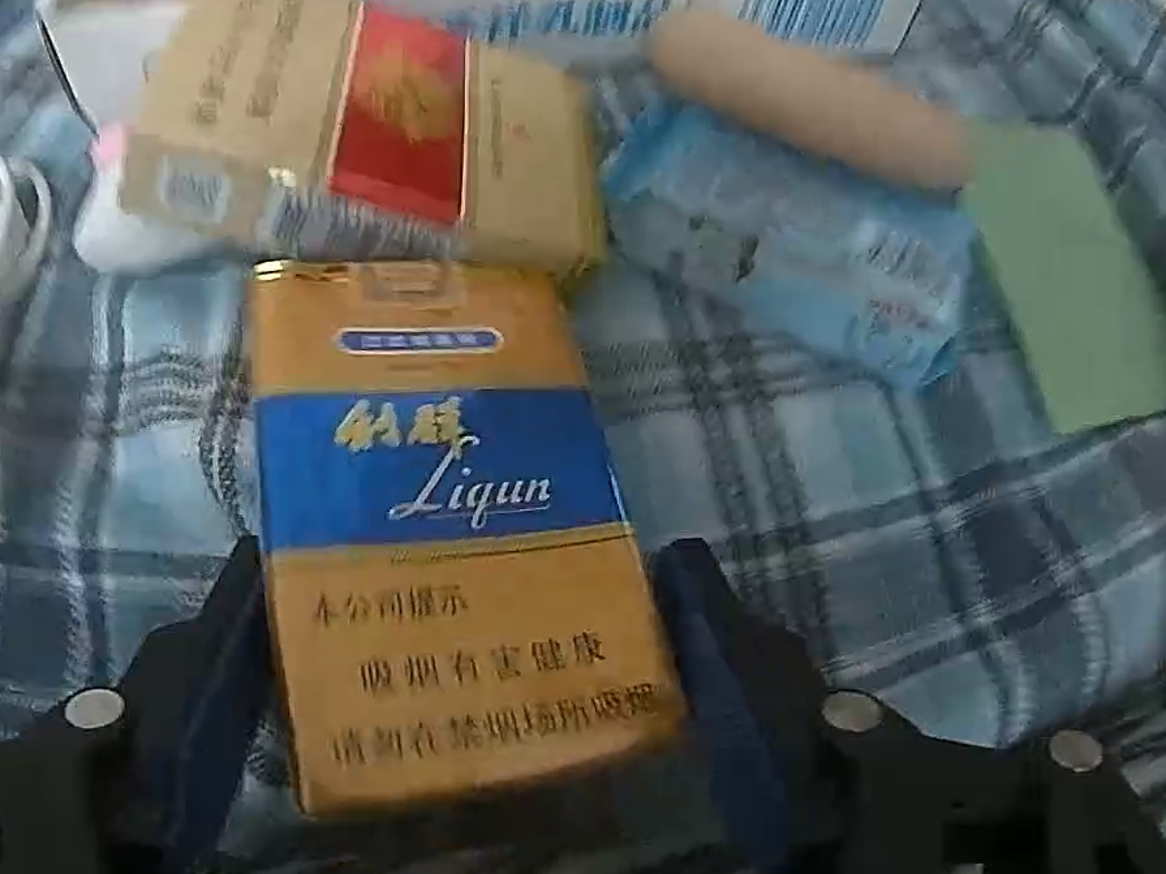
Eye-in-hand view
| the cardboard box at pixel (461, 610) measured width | 5.0 centimeters |
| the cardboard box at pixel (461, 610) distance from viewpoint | 10.0 centimeters |
